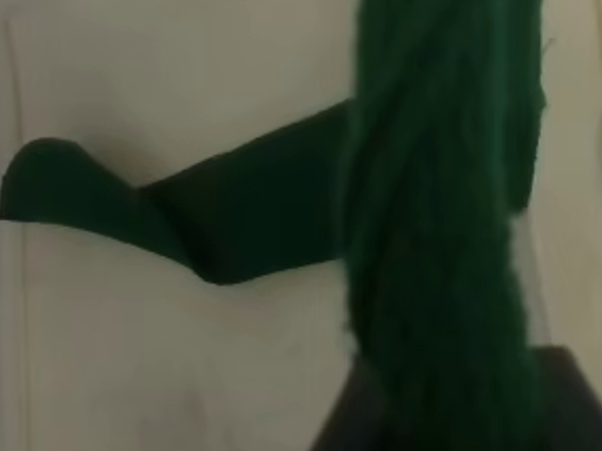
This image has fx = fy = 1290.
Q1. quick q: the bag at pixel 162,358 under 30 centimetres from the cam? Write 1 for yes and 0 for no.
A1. 0

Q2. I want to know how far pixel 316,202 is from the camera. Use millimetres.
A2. 427 millimetres

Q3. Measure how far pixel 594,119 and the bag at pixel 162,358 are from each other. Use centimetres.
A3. 17.7 centimetres

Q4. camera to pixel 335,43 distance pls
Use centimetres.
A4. 45.0 centimetres

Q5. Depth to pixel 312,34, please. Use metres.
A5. 0.454 metres

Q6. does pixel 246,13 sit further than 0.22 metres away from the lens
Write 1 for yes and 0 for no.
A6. 1

